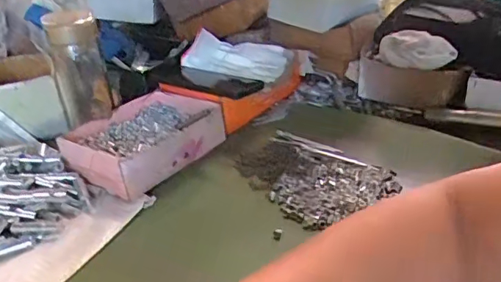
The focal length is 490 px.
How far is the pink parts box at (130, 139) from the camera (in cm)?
64.9
